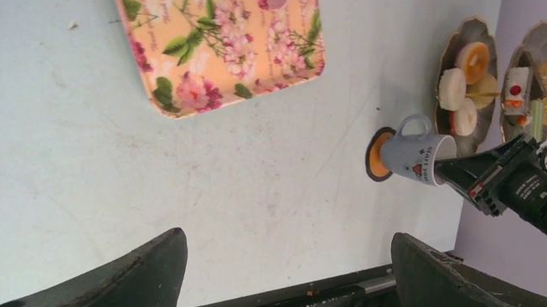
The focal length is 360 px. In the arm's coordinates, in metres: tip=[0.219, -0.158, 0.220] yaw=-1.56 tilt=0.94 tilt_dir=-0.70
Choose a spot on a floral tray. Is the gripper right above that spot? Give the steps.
Floral tray: at (226, 48)
Going straight down, the gripper lands at: (122, 175)
Offset right in the picture ≈ 0.104 m
Offset up in the picture ≈ 0.112 m
Picture right, in the arm's axes = (cos(yaw), sin(yaw)) = (cos(-1.56), sin(-1.56)) = (0.011, -1.000)
Picture up, in the arm's axes = (-sin(yaw), cos(yaw)) = (1.000, 0.011)
Move = offset right × picture right + offset up × picture up = 0.104 × (0.011, -1.000) + 0.112 × (1.000, 0.011) = (0.113, -0.103) m
New position = tip + move = (0.219, -0.158) + (0.113, -0.103) = (0.332, -0.261) m
Distance to move = √(0.113² + (-0.103)²) = 0.153 m
Lined up (within 0.02 m)? 0.153 ≥ 0.02, so no
